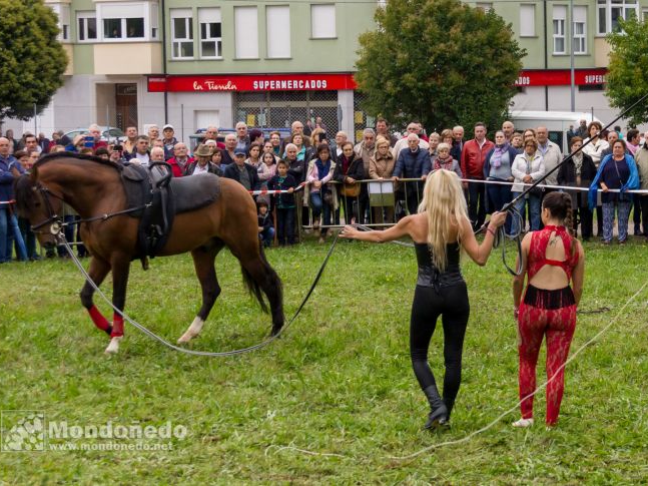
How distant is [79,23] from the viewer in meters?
50.5

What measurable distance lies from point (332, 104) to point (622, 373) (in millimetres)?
39176

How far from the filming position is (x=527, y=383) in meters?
8.37

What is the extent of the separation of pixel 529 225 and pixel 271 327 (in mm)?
8973

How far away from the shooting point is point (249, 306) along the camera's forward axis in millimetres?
13297

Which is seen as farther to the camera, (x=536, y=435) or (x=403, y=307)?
(x=403, y=307)

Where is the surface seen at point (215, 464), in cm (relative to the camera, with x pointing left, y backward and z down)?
(75, -766, 154)

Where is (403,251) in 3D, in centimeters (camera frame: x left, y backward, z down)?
(-131, -1825, 13)

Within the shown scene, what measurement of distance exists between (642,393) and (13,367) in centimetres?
574

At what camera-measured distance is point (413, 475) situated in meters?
7.37

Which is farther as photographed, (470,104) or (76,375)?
(470,104)

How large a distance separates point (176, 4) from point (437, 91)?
15975 millimetres

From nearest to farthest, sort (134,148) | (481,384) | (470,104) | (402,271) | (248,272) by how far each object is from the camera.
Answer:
(481,384) < (248,272) < (402,271) < (134,148) < (470,104)

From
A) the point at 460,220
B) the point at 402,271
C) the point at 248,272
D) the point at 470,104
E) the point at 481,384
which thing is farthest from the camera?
the point at 470,104

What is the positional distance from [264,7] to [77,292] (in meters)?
36.0

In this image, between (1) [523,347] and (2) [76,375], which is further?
(2) [76,375]

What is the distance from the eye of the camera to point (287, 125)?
48109 mm

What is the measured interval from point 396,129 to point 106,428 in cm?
3201

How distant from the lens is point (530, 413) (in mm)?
8385

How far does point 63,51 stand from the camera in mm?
43935

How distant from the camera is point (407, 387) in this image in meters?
9.54

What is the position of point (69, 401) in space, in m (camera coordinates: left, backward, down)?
(2.13, -9.26, 1.33)

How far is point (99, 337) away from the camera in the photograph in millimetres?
11615
